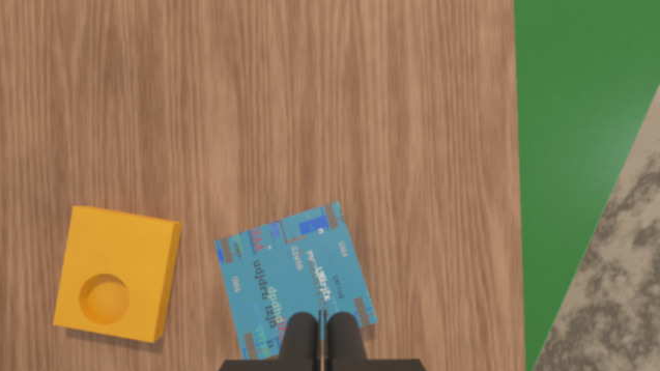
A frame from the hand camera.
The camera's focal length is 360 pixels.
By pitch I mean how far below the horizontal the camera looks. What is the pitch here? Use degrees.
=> 88
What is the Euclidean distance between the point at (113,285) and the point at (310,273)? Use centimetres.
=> 11.5
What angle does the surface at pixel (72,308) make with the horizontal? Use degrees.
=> 0
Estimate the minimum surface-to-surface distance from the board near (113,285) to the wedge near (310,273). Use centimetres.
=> 2.1
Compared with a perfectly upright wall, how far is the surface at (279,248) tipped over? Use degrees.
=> 78
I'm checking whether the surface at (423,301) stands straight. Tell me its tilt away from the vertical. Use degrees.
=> 90
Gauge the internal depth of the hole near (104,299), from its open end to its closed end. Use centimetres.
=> 0.7
